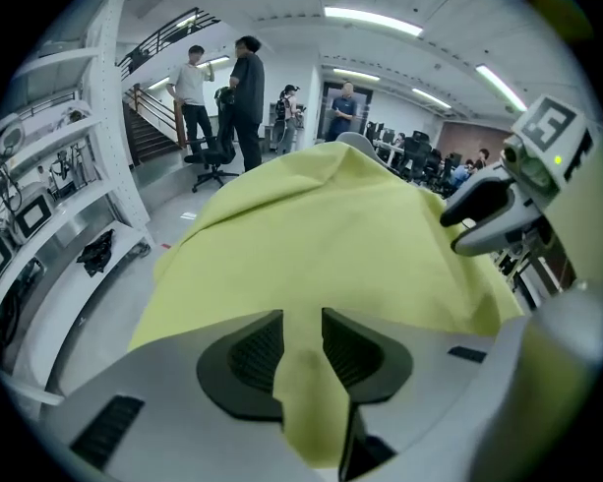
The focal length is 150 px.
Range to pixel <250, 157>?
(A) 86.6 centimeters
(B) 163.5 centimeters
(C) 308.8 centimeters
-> (B) 163.5 centimeters
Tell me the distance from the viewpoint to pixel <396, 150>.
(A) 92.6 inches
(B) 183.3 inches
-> (A) 92.6 inches
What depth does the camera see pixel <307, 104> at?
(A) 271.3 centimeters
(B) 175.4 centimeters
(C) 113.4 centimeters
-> (A) 271.3 centimeters
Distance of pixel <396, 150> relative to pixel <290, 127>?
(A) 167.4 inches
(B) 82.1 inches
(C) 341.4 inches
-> (B) 82.1 inches
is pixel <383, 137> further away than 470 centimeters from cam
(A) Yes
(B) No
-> (B) No
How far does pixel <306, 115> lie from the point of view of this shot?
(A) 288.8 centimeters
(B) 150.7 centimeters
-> (A) 288.8 centimeters
